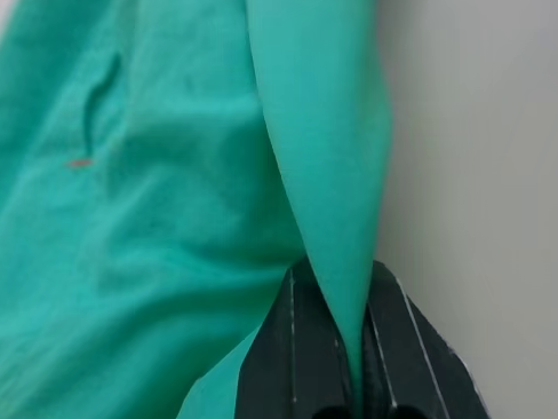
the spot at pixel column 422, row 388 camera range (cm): 5.8
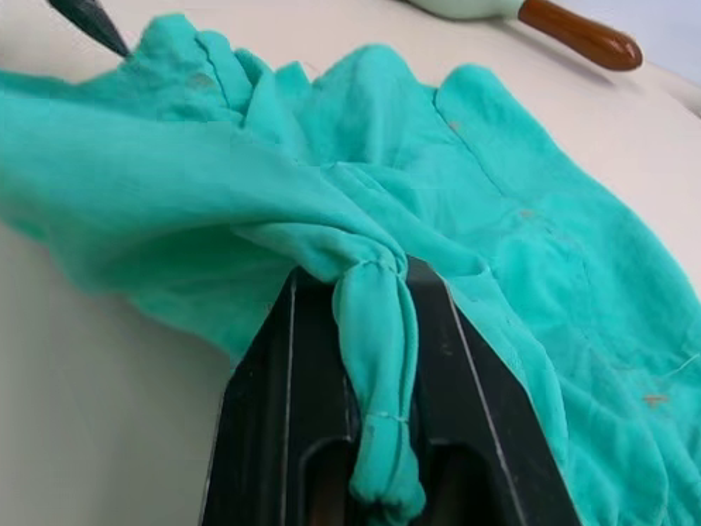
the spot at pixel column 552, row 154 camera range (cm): 34.4
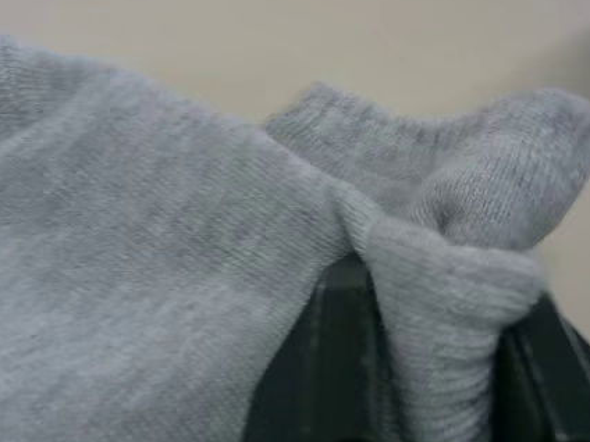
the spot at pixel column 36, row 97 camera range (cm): 11.2
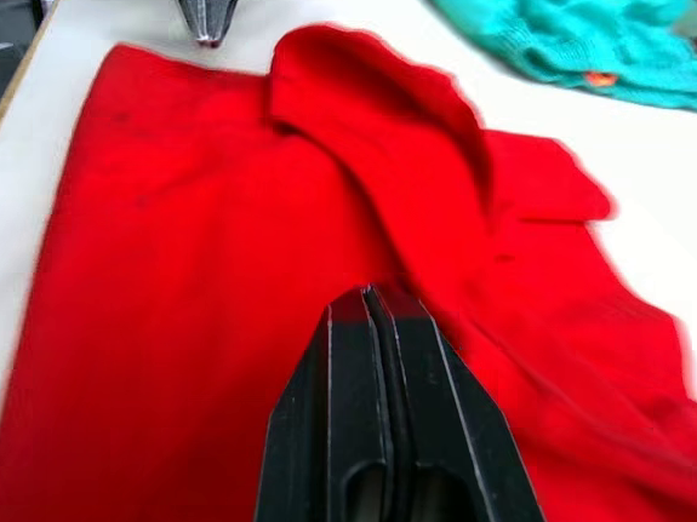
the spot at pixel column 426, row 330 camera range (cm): 7.3
